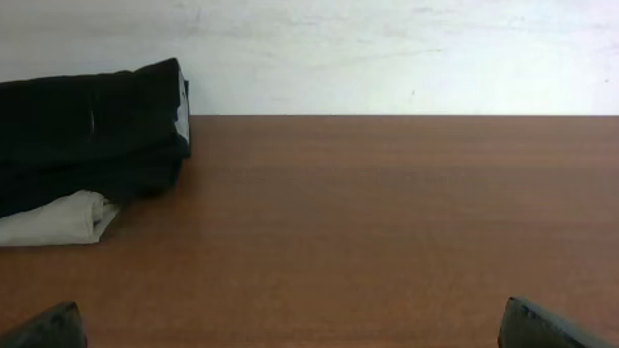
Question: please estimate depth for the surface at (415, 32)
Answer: 56.7 centimetres

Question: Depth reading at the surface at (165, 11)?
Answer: 55.8 centimetres

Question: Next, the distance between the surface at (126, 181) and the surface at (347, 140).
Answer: 27.0 centimetres

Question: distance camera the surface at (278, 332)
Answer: 29.9 centimetres

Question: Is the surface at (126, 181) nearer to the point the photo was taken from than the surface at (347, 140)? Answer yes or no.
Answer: yes

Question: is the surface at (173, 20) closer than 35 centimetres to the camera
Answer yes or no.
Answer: no

